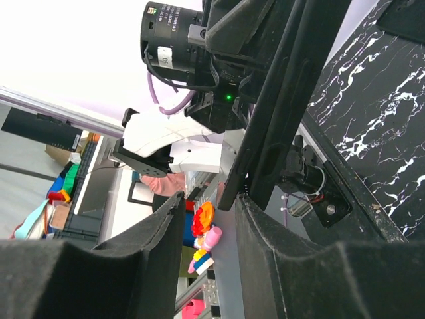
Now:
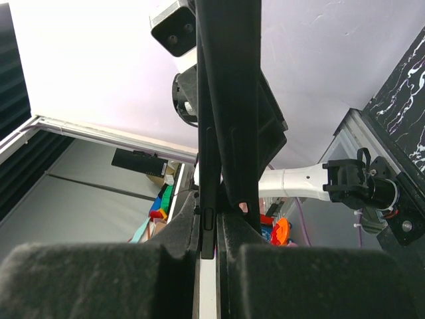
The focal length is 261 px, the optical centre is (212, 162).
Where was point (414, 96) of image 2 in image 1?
[343, 91]
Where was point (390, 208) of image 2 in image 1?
[317, 193]
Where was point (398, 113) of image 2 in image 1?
[328, 107]
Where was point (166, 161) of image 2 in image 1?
[80, 133]
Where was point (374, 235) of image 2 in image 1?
[299, 218]
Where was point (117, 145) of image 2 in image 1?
[14, 105]
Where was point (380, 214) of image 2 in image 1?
[306, 199]
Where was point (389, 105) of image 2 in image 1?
[320, 98]
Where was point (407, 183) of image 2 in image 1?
[332, 170]
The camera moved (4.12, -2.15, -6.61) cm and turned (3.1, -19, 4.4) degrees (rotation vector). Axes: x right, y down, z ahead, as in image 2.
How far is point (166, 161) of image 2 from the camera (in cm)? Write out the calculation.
In image 1: (80, 133)
Lens distortion: small
Without the rotation = (80, 133) rotated by (-3.1, 19, -4.4) degrees = (175, 156)
Disparity in x = 175 - 166 = 9 px, too small to triangulate
Depth by eye: about 103.7 cm
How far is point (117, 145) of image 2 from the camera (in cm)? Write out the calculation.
In image 1: (14, 105)
Lens distortion: small
Without the rotation = (14, 105) rotated by (-3.1, 19, -4.4) degrees = (125, 137)
Disparity in x = 125 - 117 = 8 px, too small to triangulate
Depth by eye: about 84.5 cm
